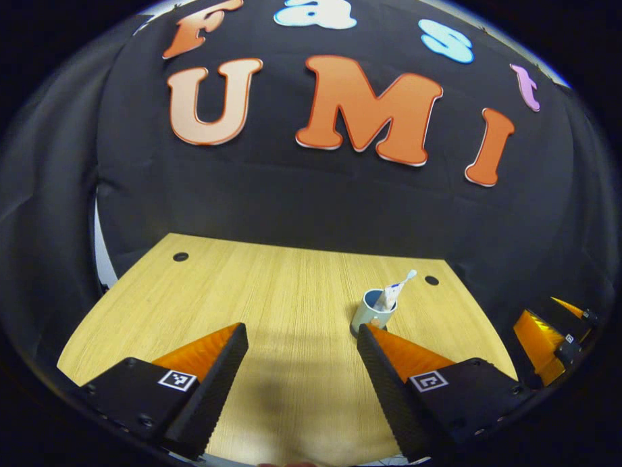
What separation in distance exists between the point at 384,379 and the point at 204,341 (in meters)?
0.105

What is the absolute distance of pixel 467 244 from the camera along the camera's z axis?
0.536m

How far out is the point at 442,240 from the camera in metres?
0.539

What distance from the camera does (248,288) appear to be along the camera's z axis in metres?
0.439

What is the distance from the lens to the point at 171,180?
0.429 meters

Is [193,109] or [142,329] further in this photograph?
[193,109]

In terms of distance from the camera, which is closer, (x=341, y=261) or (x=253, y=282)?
(x=253, y=282)

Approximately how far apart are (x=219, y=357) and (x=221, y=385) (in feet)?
0.061

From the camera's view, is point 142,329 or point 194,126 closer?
point 142,329

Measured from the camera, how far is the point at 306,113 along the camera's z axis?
1.198 ft

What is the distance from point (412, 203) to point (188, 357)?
0.526 m

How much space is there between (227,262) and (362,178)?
1.294ft

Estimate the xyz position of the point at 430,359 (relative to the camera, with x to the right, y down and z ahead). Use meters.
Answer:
(0.065, 0.076, 0.083)

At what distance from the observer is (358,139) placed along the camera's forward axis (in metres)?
0.389

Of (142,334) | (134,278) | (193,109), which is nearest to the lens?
(142,334)

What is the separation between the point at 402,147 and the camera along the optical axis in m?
0.388

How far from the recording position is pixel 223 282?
1.455 feet

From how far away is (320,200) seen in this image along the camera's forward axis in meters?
0.483

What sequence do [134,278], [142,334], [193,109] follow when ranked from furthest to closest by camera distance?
[134,278] → [193,109] → [142,334]

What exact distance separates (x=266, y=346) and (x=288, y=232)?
0.312m

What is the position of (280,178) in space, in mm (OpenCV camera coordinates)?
(-65, -136, 450)

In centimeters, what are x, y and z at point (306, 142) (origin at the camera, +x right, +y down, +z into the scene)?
(-0.8, -20.8, 40.0)

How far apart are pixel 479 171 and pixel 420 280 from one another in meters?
0.365
